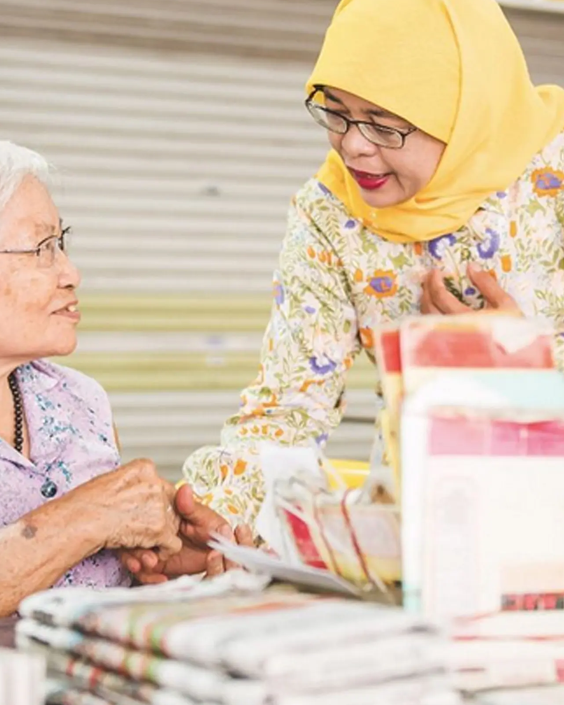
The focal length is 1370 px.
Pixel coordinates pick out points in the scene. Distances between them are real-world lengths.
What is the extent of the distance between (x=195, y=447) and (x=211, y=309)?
65cm

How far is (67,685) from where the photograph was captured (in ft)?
4.76

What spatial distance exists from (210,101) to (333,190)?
12.2 ft

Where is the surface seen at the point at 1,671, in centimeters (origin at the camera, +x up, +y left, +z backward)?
(-28, 25, -122)

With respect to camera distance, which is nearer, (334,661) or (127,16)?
(334,661)

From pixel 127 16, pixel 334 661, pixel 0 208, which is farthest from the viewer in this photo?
pixel 127 16

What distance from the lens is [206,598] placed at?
5.06ft

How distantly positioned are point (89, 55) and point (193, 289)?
1178 mm

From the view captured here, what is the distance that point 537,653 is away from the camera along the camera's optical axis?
145 centimetres

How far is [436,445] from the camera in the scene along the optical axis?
142 centimetres

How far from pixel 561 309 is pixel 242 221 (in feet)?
13.2

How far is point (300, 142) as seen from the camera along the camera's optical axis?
662 centimetres

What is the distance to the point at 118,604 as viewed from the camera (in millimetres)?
1485

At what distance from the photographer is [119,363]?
617cm

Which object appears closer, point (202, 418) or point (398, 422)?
point (398, 422)

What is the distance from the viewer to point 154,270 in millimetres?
6289

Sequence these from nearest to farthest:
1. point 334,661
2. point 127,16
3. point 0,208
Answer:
point 334,661, point 0,208, point 127,16

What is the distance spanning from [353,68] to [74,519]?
95cm

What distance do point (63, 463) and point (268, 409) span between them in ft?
1.43

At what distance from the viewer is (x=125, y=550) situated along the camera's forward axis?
2.29 metres

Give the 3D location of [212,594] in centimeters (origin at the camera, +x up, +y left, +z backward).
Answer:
(-28, 8, -157)

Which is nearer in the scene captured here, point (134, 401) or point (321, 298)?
point (321, 298)

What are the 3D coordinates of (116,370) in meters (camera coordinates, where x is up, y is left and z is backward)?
(-0.08, 0.75, -6.16)
